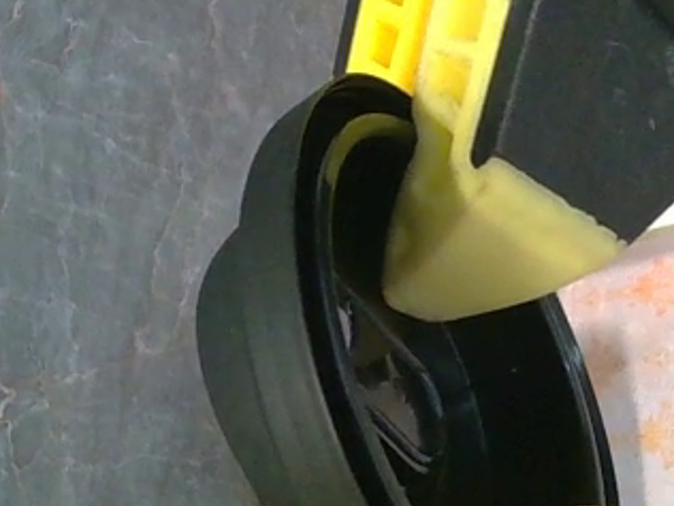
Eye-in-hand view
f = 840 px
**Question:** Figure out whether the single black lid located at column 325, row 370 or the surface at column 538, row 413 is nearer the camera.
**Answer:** single black lid located at column 325, row 370

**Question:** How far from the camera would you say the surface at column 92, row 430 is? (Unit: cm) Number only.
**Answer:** 36.4

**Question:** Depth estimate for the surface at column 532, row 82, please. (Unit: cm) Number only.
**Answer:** 11.5

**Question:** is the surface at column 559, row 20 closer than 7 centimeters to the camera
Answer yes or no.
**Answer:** no

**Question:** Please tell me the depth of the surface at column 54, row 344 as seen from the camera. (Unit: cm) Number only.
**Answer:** 35.8

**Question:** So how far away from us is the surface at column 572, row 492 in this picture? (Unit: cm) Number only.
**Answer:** 14.4

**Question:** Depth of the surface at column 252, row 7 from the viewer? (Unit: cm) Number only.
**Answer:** 50.8

